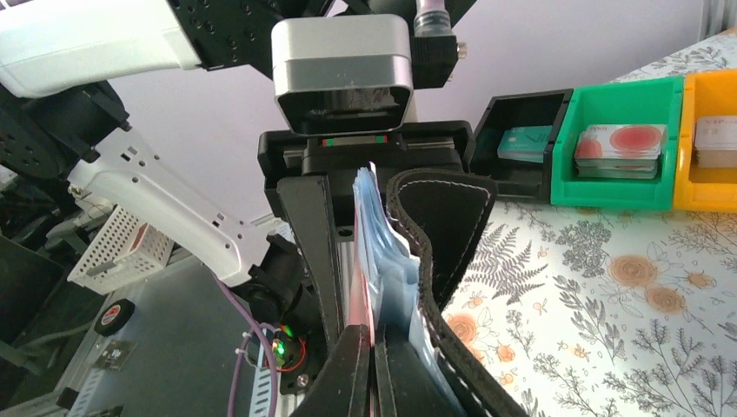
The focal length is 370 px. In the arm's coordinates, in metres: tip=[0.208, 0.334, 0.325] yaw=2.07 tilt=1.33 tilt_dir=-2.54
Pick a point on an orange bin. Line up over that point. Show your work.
Orange bin: at (705, 191)
Spot straight below the gripper: (377, 344)
Error right in the image ≈ 0.252 m
Error up in the image ≈ 0.257 m
Image right, in the arm's axes = (cos(yaw), sin(yaw)) = (cos(2.07), sin(2.07)) = (-0.479, 0.878)
Image up, in the arm's axes = (-sin(yaw), cos(yaw)) = (-0.878, -0.479)
Move = error right · image right + error up · image up = 0.252 · (-0.479, 0.878) + 0.257 · (-0.878, -0.479) = (-0.346, 0.098) m
New position = tip + move = (0.208, 0.334) + (-0.346, 0.098) = (-0.138, 0.432) m
Distance to move = √((-0.346)² + 0.098²) = 0.360 m
Lined up before the move (within 0.02 m)? 0.360 ≥ 0.02, so no
